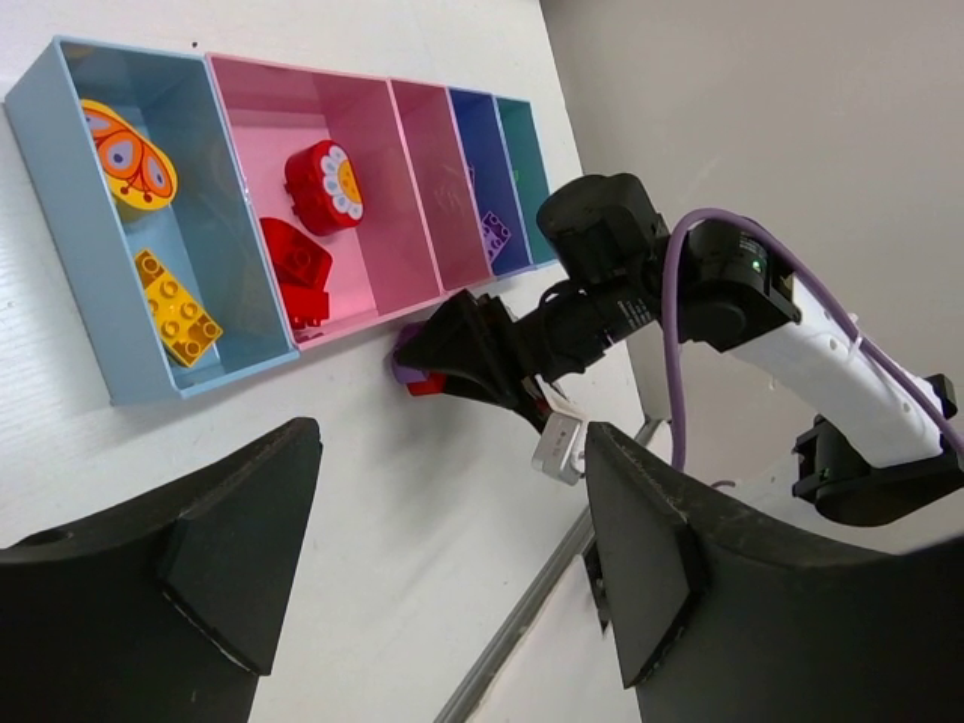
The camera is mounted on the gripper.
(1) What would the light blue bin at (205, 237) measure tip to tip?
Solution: 17.1 cm
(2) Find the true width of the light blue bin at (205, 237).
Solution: 9.7 cm
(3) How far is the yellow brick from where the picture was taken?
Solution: 34.2 cm
